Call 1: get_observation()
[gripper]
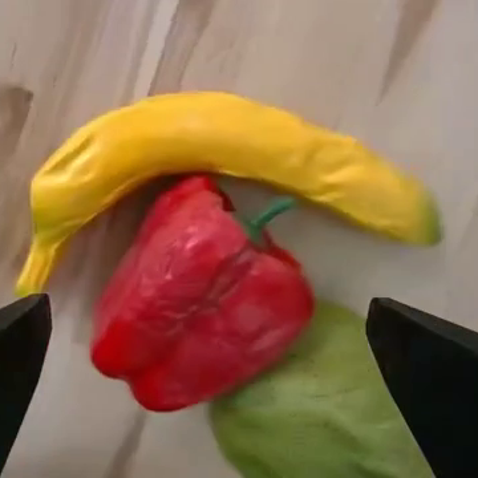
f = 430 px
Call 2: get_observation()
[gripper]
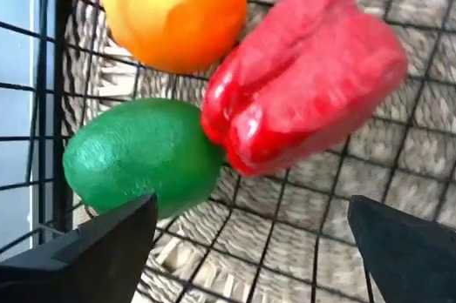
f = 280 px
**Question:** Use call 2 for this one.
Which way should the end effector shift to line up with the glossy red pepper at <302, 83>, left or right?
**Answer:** Right, judging by the image.

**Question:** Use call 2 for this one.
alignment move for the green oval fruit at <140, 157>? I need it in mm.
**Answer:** Go 53 millimetres left and 11 millimetres up.

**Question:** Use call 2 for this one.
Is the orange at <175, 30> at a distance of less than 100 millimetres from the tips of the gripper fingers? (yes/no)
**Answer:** Yes

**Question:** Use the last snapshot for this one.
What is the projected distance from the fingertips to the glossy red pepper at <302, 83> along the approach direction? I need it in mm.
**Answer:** Roughly 13 millimetres ahead of the tips.

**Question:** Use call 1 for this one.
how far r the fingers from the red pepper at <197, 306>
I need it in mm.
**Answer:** The fingertips are 41 millimetres from the red pepper at <197, 306>.

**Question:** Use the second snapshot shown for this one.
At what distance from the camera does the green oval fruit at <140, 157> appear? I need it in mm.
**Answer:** 131 millimetres from the camera.

